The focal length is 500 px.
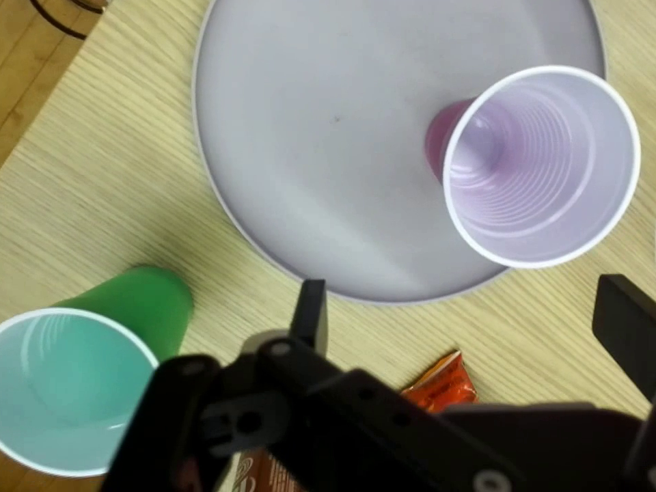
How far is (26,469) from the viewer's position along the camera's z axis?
1.26m

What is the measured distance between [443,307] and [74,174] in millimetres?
271

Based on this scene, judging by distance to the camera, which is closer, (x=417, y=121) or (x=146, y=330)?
(x=146, y=330)

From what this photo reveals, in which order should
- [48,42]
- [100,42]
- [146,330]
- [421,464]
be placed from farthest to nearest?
[48,42] > [100,42] > [146,330] > [421,464]

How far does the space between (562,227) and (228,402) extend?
0.676 ft

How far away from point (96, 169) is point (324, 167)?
0.492ft

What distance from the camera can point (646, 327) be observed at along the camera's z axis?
0.407 feet

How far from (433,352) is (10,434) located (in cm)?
26.6

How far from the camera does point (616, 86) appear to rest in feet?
1.06

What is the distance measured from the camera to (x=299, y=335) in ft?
0.41

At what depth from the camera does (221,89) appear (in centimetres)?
31.8

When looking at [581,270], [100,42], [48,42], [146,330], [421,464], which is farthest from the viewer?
[48,42]

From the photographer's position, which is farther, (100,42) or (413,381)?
(413,381)

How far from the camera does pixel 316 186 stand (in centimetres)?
33.9

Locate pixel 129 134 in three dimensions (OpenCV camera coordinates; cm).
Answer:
(-12.8, -7.3, 33.4)

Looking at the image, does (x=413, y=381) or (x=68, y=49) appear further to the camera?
(x=68, y=49)

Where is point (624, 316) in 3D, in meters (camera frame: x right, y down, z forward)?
(0.084, 0.020, 0.135)

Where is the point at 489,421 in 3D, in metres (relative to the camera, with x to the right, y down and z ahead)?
(0.029, 0.032, 0.088)

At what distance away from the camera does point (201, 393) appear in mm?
100

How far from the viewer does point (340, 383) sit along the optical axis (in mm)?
94

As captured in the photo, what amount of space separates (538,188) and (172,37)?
24.2cm

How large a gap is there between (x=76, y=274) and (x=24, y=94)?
844mm

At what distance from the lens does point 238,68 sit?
31.5 cm
